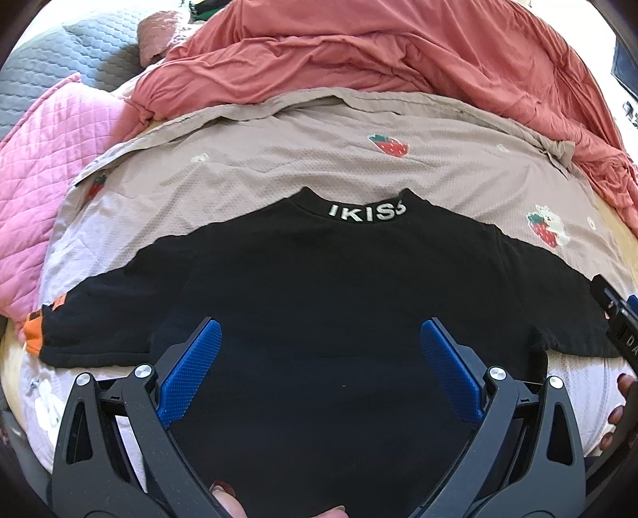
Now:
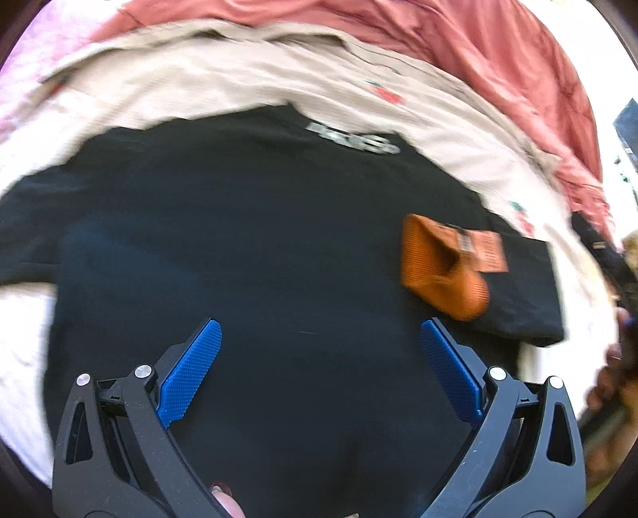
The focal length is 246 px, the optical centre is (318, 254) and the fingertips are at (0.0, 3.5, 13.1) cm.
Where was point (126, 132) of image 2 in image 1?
[175, 241]
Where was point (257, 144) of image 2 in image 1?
[288, 239]
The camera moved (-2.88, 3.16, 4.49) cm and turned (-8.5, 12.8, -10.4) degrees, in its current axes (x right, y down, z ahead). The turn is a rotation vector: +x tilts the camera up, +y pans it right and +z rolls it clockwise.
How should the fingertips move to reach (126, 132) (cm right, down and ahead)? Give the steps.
Same point in image 1: (175, 241)
Lens distortion: too large to triangulate
Depth by eye ~ 16.1 cm
Right of the camera ~ -18.6 cm
Down from the camera ~ -11.8 cm
From the fingertips = (right, down, depth) - fingertips = (-18.6, -11.8, 16.1) - (0.0, 3.5, 13.1) = (-18.6, -15.3, 3.0) cm
Would the fingertips close on that exact spot? no
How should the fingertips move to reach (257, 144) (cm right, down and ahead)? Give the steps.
Same point in image 1: (288, 239)
Lens distortion: too large to triangulate
Depth by eye ~ 19.2 cm
Right of the camera ~ -5.2 cm
Down from the camera ~ -9.5 cm
From the fingertips = (right, down, depth) - fingertips = (-5.2, -9.5, 19.2) - (0.0, 3.5, 13.1) = (-5.2, -13.0, 6.1) cm
Would the fingertips close on that exact spot? no
